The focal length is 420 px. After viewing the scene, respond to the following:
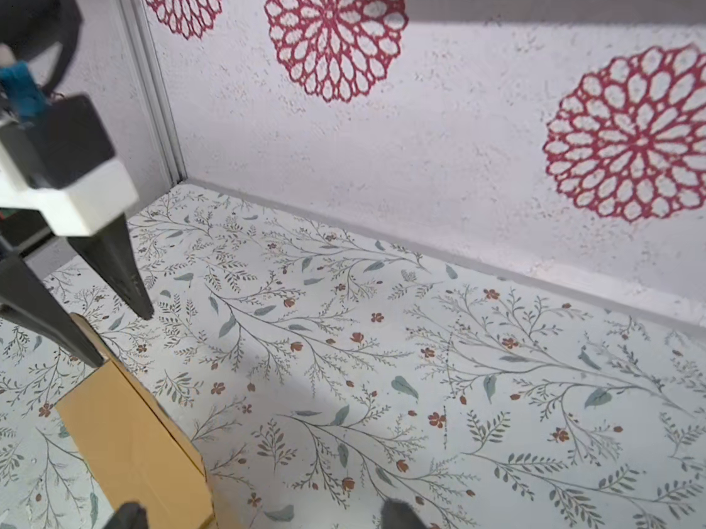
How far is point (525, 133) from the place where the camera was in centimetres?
55.5

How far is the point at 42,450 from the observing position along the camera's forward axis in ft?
1.277

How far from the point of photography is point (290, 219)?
71.5 cm

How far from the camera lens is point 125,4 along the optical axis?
67.7 centimetres

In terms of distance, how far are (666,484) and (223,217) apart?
63.4cm

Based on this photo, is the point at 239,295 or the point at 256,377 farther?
the point at 239,295

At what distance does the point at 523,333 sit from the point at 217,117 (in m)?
0.585

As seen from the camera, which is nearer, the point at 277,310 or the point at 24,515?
the point at 24,515

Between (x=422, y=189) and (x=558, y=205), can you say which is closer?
(x=558, y=205)

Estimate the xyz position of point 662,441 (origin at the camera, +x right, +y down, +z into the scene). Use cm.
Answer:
(27.1, 15.2, 44.0)

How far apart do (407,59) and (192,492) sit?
0.517 m

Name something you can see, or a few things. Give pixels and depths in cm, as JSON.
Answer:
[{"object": "box", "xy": [135, 440], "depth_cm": 24.6}]

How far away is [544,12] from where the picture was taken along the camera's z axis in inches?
19.19

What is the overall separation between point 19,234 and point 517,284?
0.554m

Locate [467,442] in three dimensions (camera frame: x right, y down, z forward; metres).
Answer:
(0.105, 0.161, 0.429)

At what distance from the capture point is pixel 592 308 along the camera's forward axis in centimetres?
56.4

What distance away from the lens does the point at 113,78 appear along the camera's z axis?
704 mm

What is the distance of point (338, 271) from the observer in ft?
2.020
